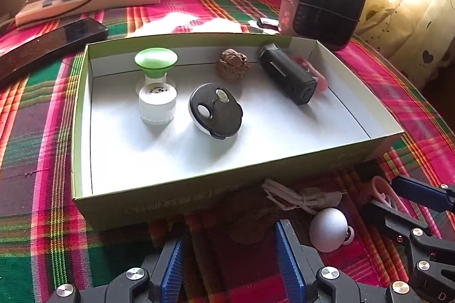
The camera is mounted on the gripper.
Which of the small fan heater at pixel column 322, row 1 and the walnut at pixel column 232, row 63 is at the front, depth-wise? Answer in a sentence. Between the small fan heater at pixel column 322, row 1 and the walnut at pixel column 232, row 63, the one closer to the camera is the walnut.
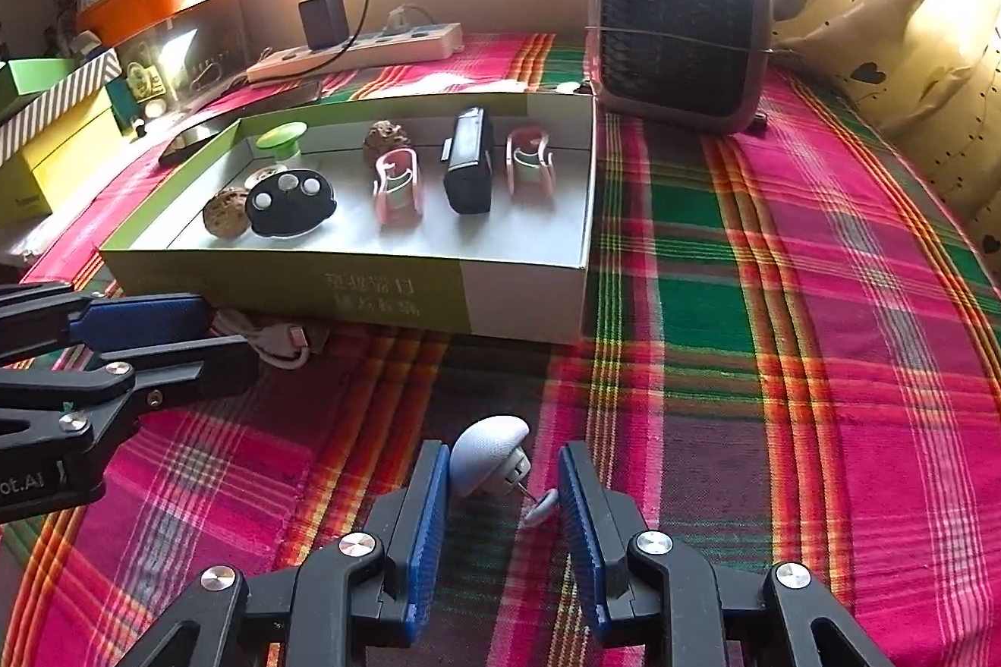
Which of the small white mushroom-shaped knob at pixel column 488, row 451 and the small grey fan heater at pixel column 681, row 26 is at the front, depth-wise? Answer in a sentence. Between the small white mushroom-shaped knob at pixel column 488, row 451 and the small grey fan heater at pixel column 681, row 26, the one closer to the camera is the small white mushroom-shaped knob.
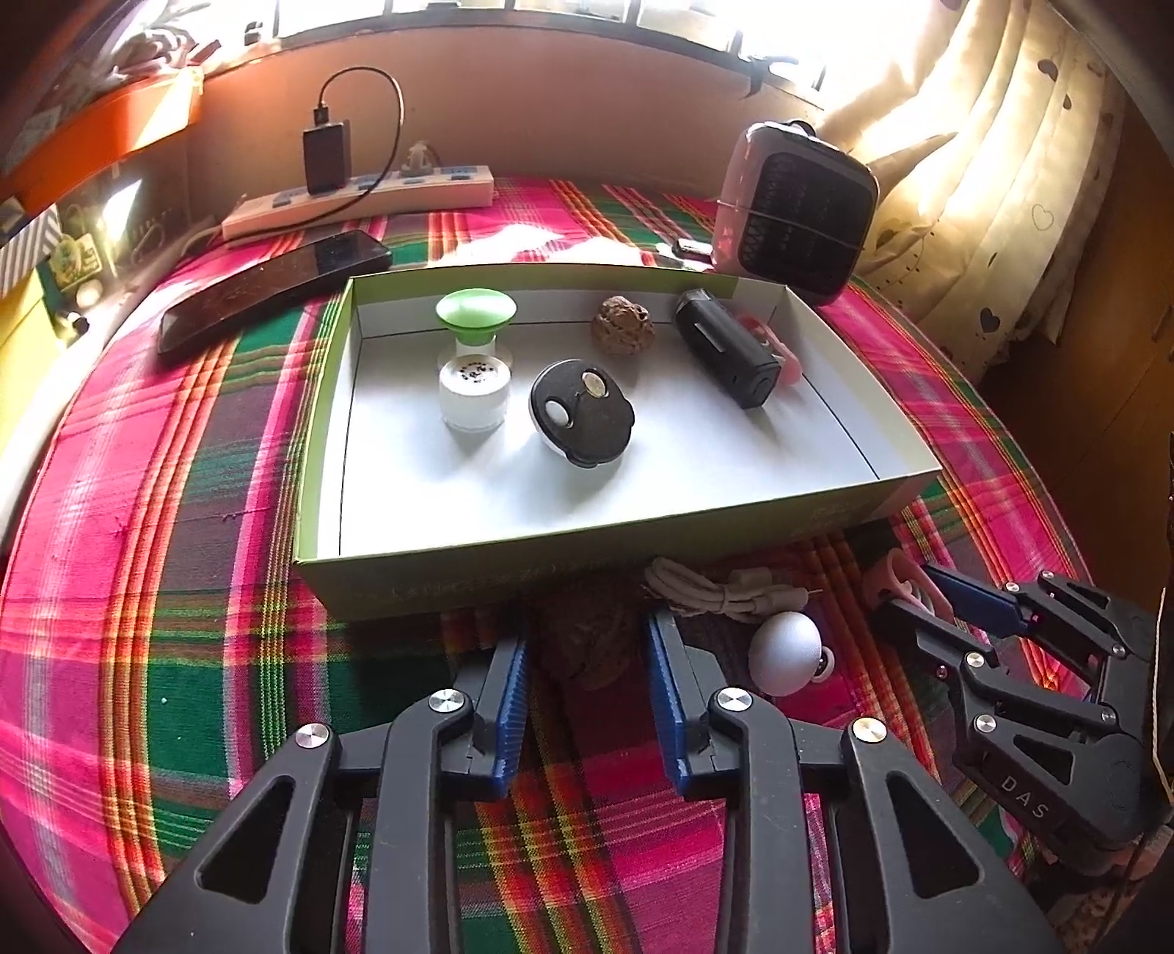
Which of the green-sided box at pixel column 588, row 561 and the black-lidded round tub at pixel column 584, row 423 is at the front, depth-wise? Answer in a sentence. Between the green-sided box at pixel column 588, row 561 and the black-lidded round tub at pixel column 584, row 423, the one closer to the camera is the green-sided box.
